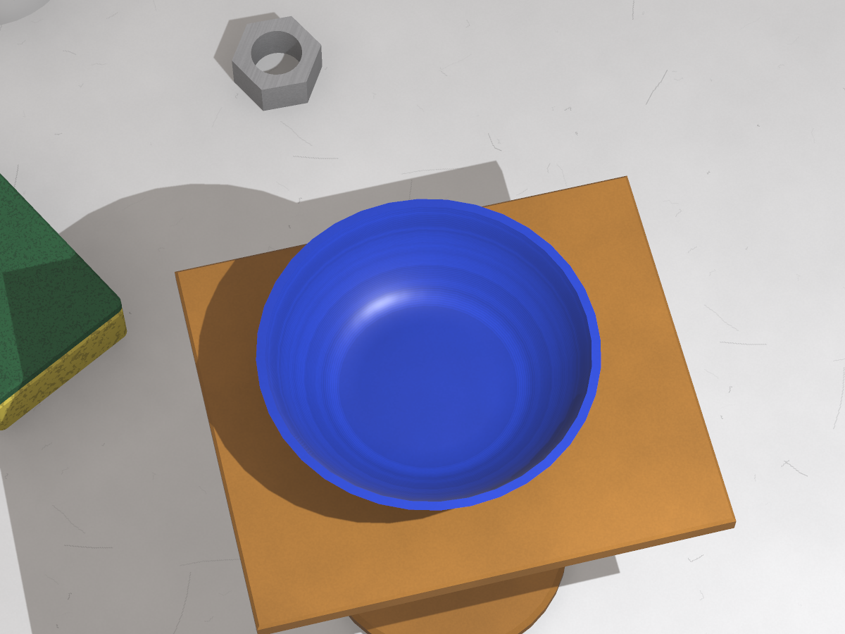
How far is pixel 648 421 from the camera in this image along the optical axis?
0.930 metres

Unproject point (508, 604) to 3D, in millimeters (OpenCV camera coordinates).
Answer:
(32, 107, 1039)

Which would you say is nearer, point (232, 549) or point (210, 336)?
point (210, 336)

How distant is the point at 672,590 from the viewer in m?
1.050

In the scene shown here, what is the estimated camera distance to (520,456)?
0.909m

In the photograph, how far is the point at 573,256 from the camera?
0.957m

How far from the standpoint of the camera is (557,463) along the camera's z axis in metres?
0.923

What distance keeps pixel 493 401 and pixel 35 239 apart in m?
0.239

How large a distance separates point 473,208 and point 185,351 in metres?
0.203

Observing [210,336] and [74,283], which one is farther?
[74,283]

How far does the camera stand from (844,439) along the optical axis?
1078mm

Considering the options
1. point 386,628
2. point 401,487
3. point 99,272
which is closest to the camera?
point 401,487

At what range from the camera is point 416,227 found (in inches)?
36.80

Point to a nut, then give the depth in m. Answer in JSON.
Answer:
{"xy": [273, 42], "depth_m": 1.146}

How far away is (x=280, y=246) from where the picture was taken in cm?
111.4

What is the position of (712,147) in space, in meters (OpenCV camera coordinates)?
(0.118, -0.069, 1.135)

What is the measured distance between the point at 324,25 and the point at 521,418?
11.51 inches

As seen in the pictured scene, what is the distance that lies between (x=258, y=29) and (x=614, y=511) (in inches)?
12.43
